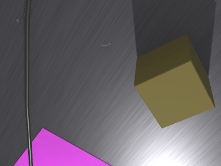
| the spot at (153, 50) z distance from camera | 206 mm |
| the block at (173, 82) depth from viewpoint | 178 mm |
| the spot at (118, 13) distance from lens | 197 mm |
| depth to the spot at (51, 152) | 262 mm |
